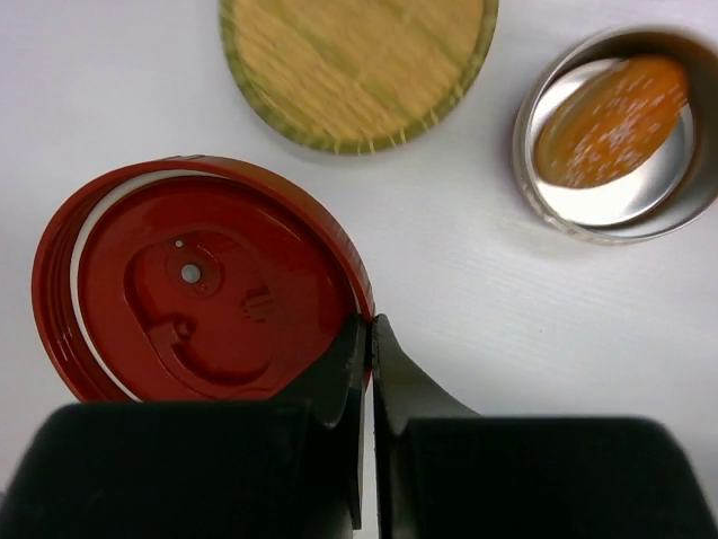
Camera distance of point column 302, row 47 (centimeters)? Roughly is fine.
Roughly 29 cm.

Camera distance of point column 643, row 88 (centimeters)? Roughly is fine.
Roughly 22 cm.

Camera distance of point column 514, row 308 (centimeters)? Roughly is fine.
Roughly 31 cm.

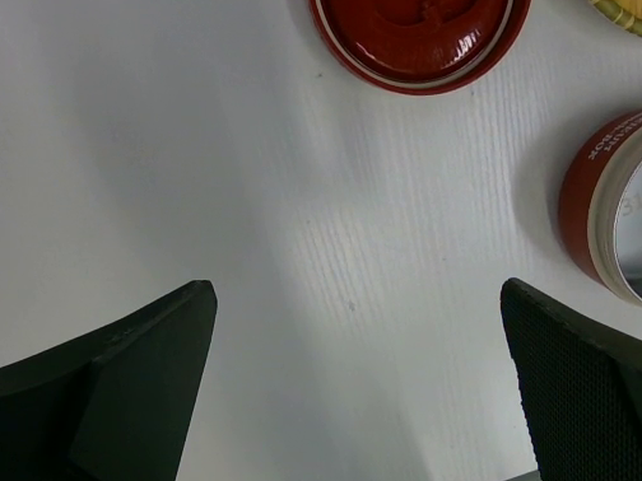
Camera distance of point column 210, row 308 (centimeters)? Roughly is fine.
Roughly 15 cm.

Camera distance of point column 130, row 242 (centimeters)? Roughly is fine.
Roughly 28 cm.

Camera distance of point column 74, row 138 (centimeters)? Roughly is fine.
Roughly 26 cm.

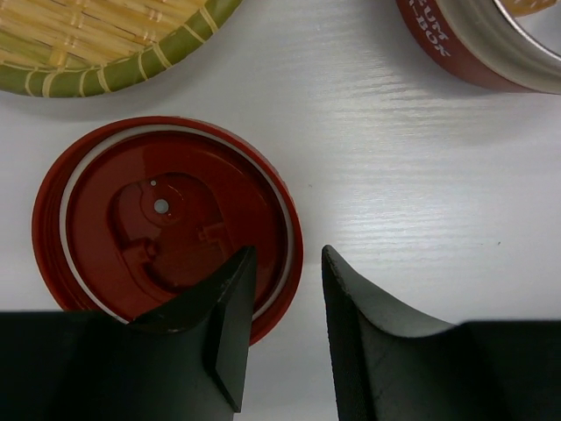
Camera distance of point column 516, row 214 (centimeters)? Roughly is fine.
Roughly 16 cm.

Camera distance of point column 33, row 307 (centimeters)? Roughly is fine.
Roughly 17 cm.

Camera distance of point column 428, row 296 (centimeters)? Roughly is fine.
Roughly 18 cm.

